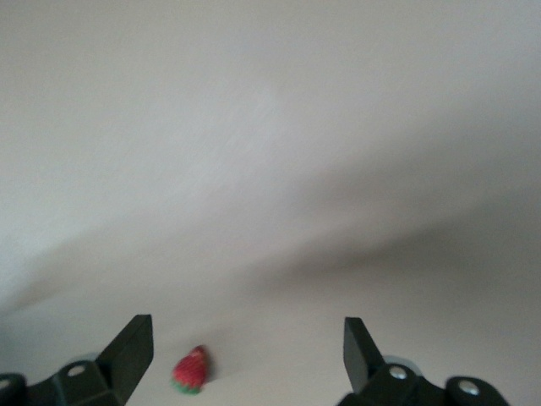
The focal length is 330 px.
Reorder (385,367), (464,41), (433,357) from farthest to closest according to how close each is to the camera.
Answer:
(433,357) → (464,41) → (385,367)

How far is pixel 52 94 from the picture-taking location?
27.9 cm

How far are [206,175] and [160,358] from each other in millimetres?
176

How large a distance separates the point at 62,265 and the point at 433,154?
333 mm

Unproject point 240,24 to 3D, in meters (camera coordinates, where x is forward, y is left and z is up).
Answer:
(0.245, 0.024, 0.135)

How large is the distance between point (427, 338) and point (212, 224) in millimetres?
195

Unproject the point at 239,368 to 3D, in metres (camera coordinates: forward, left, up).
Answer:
(0.288, 0.029, -0.145)

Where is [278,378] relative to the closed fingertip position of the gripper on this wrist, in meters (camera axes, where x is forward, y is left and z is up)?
(0.119, -0.016, -0.092)

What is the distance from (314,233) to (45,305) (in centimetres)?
26.9

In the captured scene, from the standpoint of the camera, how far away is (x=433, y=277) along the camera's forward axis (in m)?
0.249

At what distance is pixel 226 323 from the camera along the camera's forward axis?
0.284 meters

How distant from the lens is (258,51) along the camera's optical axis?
0.805ft

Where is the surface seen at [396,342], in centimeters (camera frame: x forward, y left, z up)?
(26.1, -10.0, -11.1)

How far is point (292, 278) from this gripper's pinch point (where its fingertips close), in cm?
10.7

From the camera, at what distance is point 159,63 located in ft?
0.851

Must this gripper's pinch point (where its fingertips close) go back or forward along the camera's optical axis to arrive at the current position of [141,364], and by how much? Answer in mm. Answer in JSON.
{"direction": "back", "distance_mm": 27}

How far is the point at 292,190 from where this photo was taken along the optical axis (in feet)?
0.843

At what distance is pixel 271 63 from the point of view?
9.65 inches

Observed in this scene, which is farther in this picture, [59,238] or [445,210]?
[59,238]

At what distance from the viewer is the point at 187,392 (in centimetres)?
29.1

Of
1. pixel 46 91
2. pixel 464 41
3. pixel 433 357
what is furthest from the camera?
pixel 46 91

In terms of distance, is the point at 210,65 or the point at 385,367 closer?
the point at 385,367

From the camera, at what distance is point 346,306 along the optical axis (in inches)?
10.37

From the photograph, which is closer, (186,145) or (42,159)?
(186,145)

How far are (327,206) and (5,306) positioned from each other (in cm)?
33.1

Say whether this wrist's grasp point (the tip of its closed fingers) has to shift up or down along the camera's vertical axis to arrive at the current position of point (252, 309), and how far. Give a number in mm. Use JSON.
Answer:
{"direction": "down", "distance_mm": 29}

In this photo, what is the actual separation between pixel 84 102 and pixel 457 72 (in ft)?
0.958
